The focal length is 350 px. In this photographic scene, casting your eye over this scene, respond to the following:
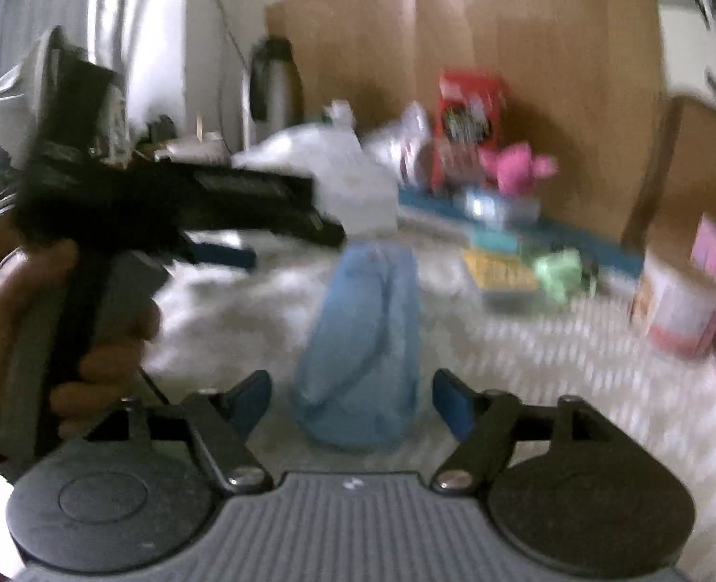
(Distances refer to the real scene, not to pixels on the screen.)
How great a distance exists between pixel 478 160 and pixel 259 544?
0.475 metres

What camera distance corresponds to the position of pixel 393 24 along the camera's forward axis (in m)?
0.489

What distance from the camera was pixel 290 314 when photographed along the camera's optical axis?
217 millimetres

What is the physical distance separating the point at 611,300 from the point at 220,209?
28.5 centimetres

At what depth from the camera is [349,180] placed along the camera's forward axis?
298 mm

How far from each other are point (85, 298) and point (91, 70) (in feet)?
0.330

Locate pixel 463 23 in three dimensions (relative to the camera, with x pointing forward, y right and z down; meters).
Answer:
(0.425, 0.172, -0.431)

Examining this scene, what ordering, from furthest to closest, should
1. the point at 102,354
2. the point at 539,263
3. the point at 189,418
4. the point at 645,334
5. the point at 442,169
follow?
1. the point at 442,169
2. the point at 539,263
3. the point at 645,334
4. the point at 102,354
5. the point at 189,418

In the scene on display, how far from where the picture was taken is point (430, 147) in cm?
47.7

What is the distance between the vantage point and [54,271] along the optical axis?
95mm

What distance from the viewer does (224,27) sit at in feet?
2.082

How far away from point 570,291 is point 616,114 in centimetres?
35.4

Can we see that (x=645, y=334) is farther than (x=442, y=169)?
No

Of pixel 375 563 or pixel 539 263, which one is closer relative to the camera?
pixel 375 563

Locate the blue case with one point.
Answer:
(360, 343)

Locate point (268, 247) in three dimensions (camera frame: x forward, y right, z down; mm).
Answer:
(291, -76, -37)

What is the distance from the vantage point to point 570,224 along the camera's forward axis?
0.473 meters

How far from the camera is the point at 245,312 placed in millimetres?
218
